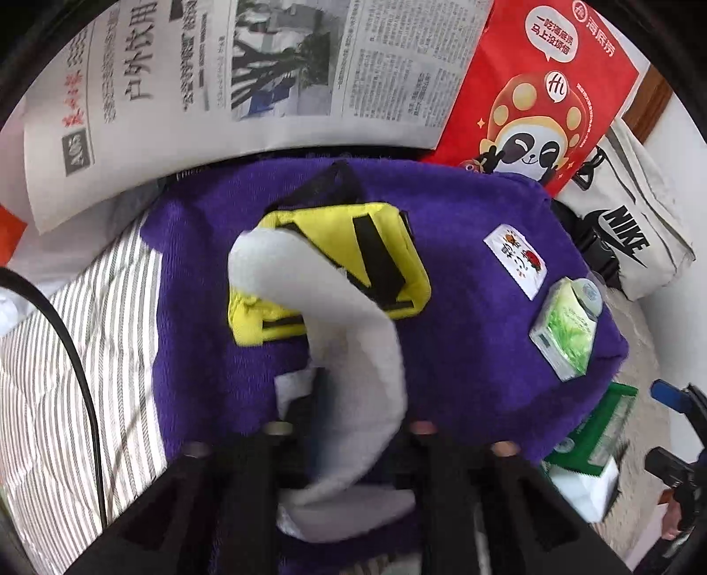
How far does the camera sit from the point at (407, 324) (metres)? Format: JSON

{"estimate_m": 0.151}

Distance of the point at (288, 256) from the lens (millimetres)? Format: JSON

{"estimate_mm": 96}

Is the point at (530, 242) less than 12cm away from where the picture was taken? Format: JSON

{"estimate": false}

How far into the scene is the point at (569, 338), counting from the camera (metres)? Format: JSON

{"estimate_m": 0.151}

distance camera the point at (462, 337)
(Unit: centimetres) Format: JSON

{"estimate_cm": 15.6}

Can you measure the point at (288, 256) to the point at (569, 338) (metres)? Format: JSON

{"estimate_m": 0.197}

